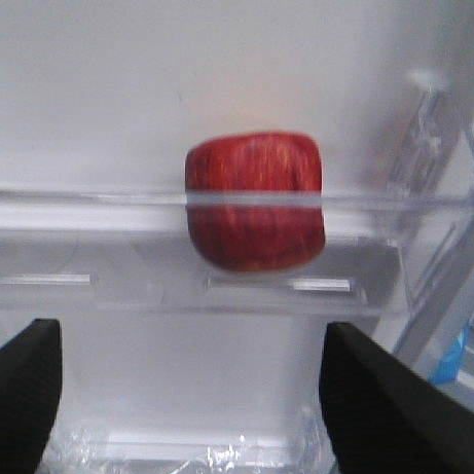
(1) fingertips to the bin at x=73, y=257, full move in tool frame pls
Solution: The gripper should go 6.9 centimeters to the left, 5.0 centimeters down and 16.8 centimeters forward.
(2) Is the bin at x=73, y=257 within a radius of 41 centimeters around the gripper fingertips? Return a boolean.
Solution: True
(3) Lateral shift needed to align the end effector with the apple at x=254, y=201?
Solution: Just about 2.4 centimeters to the right.
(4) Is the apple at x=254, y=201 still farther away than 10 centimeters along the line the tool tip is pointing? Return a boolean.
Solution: False
